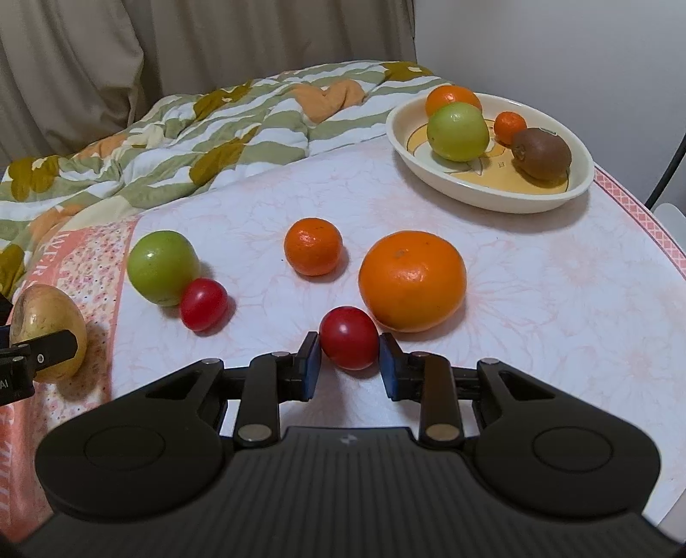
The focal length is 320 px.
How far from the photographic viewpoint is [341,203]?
0.832 feet

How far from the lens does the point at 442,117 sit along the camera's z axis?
241 mm

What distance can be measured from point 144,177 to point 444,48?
1099mm

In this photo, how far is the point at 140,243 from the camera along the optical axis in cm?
18.2

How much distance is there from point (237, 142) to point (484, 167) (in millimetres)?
632

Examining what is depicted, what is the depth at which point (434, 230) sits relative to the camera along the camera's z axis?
225 millimetres

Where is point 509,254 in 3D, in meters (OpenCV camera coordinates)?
(0.114, -0.007, 0.205)

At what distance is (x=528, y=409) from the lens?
0.059m

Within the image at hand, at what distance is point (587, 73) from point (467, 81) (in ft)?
1.683

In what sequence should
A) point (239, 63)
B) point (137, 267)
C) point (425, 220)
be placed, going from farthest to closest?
point (239, 63)
point (425, 220)
point (137, 267)

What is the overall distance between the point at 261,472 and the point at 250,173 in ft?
1.854

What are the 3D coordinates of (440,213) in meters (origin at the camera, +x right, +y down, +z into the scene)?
(0.072, -0.038, 0.236)

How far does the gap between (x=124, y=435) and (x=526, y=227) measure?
25.9cm

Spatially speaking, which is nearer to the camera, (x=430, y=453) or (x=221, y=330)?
(x=430, y=453)

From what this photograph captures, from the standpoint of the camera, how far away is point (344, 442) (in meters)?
0.055

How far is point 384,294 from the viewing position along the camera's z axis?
158 millimetres

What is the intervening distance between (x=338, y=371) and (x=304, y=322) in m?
0.038

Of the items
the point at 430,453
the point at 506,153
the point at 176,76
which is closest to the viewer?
the point at 430,453

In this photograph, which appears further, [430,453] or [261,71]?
[261,71]

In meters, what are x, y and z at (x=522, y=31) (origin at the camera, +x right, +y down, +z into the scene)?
(0.488, -0.649, 0.613)

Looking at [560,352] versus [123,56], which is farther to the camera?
[123,56]

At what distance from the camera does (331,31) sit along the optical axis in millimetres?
1118

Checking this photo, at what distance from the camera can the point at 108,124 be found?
3.111ft
